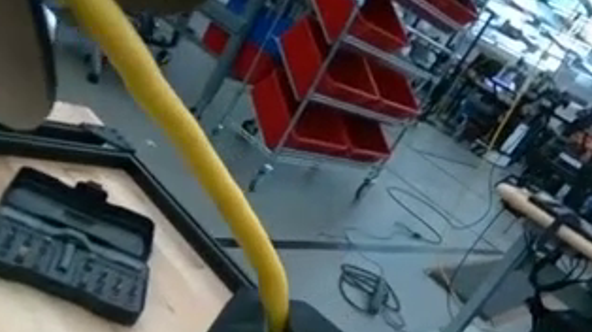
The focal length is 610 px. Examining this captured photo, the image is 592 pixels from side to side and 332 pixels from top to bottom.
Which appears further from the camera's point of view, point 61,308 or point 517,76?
point 517,76

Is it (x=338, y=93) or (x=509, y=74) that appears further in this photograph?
(x=509, y=74)

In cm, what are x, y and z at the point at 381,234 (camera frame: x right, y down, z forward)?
(49.6, 41.7, 371.0)

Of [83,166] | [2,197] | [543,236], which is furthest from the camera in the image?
[543,236]

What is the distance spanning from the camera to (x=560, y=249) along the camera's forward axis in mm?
2493

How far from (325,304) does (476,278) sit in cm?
144.7

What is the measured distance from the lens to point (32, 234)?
52.0 centimetres

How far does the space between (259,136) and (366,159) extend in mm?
713

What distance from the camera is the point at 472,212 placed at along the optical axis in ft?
16.033

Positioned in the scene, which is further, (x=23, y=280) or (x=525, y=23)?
(x=525, y=23)

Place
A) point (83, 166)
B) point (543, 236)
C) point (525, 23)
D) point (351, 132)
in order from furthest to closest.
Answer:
1. point (525, 23)
2. point (351, 132)
3. point (543, 236)
4. point (83, 166)

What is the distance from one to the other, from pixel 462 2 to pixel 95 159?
3.187m

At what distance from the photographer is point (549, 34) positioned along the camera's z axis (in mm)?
4942

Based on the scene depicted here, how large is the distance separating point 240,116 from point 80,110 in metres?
2.761

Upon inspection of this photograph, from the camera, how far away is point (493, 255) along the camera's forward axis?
399.6cm

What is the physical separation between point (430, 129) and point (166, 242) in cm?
497.5

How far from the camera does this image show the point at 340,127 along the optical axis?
3.610m

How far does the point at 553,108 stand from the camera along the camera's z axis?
493.9 centimetres

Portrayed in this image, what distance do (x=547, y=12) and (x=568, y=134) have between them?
93.3 cm

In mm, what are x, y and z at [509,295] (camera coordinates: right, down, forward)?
(996, 616, 2983)

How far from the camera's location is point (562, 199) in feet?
8.619

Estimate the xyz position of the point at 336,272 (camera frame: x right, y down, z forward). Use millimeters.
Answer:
(181, 503, 2883)

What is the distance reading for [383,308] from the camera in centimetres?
279.2
